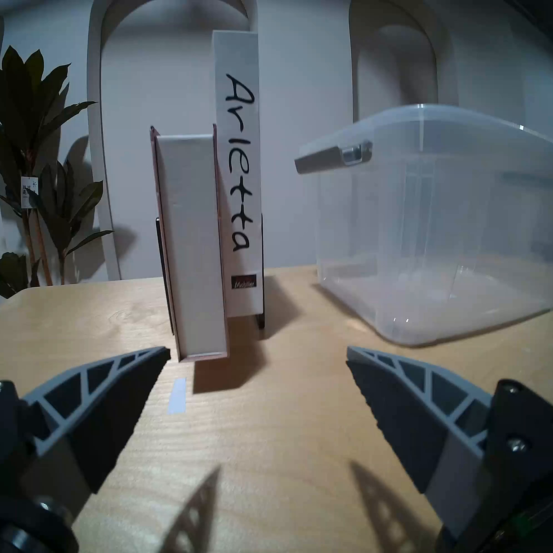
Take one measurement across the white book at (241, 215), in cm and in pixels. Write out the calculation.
Physical size ≈ 27.0 cm
Endpoints: (234, 31), (245, 315)
Size in pixels = √((245 - 234)² + (315 - 31)²) = 284 px
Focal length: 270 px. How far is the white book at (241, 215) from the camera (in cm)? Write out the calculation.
Distance from the camera = focal length · physical size / size in pixels = 270 · 27.0 / 284 = 25.7 cm
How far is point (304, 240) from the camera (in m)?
1.483
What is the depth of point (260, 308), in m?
0.289
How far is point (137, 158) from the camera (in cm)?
134.3
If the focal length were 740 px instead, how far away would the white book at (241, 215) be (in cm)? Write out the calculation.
Distance from the camera = focal length · physical size / size in pixels = 740 · 27.0 / 284 = 70.4 cm
